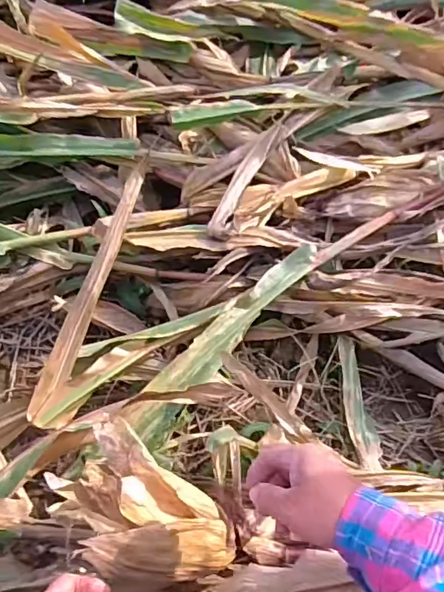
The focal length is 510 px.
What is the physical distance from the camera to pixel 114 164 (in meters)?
0.983

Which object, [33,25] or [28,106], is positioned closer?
[28,106]

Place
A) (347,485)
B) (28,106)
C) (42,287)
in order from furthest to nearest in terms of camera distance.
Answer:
(42,287) → (28,106) → (347,485)

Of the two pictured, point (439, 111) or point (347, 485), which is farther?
point (439, 111)

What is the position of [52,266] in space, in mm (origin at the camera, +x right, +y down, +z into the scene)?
(-283, -47, 851)

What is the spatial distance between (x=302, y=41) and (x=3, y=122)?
0.608 m

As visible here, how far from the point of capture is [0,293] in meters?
0.821

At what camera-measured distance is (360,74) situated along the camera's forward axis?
3.359 ft

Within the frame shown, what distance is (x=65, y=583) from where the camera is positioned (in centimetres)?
41.0

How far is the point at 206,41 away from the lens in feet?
3.248

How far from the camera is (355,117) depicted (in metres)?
1.045

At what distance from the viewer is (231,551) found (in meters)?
0.535

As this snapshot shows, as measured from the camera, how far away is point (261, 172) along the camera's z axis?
0.923 m

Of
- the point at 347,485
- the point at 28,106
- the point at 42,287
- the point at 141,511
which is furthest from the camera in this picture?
the point at 42,287

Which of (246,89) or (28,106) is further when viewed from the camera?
(246,89)

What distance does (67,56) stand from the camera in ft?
3.184

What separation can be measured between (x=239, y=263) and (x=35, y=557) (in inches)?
20.30

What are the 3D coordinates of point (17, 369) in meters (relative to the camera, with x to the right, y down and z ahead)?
(-0.359, 0.130, 0.877)

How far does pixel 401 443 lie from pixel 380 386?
3.91 inches

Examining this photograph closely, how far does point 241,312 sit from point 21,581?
0.461 meters

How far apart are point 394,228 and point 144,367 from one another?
0.490 metres

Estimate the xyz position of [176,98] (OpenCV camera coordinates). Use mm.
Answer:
(-86, -364, 984)

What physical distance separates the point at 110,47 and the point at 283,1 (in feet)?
1.111
